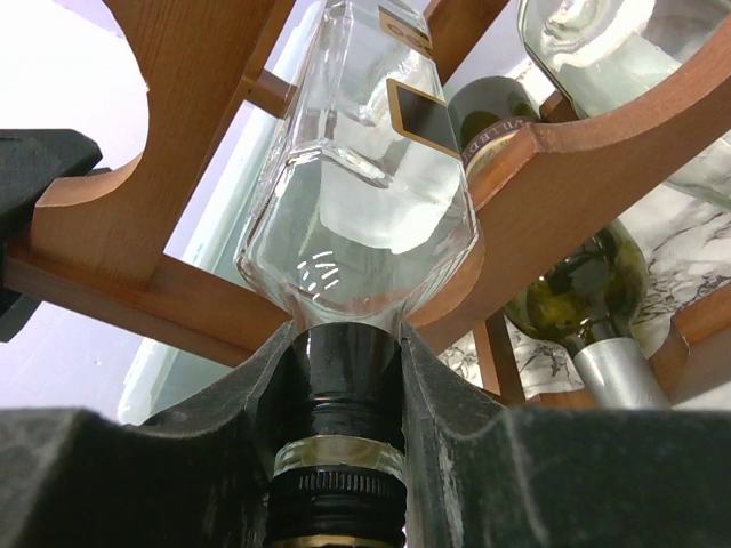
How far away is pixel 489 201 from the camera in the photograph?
130 millimetres

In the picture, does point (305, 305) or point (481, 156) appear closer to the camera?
point (305, 305)

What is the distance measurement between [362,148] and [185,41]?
0.175ft

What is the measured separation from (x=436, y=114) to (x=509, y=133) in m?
0.13

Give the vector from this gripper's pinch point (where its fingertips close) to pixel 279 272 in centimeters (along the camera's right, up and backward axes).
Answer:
(-1.9, 2.1, 2.6)

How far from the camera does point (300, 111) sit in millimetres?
138

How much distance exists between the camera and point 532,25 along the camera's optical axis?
0.28 meters

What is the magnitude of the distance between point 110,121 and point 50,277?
1.691 feet

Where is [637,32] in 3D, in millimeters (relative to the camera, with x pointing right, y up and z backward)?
(137, 125, -226)

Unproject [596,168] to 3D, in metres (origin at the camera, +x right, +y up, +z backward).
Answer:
(0.062, 0.030, -0.121)

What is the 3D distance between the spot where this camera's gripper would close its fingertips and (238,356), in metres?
0.05

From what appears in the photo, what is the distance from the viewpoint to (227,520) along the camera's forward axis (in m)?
0.07

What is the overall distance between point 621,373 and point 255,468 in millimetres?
164

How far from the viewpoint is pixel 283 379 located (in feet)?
0.36

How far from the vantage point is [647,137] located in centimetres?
11.4

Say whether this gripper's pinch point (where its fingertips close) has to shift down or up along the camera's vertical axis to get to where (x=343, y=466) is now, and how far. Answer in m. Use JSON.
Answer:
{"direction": "down", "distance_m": 0.022}

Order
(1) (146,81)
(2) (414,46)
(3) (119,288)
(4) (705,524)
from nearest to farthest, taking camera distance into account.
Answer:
1. (4) (705,524)
2. (1) (146,81)
3. (3) (119,288)
4. (2) (414,46)

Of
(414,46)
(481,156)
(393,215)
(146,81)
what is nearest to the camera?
(146,81)

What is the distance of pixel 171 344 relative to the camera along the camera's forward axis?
16.7 centimetres

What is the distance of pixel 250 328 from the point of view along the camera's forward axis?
17.5 cm

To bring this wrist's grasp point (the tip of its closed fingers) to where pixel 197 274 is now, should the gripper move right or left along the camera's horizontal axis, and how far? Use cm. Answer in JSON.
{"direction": "left", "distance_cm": 6.0}

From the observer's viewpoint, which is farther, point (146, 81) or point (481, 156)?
point (481, 156)

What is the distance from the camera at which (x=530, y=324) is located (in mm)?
231

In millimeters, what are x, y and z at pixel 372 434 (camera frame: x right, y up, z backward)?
(1, -37, -104)

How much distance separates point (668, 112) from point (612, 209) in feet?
0.10

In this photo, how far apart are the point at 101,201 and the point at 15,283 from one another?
0.05 m

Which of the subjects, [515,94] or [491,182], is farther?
[515,94]
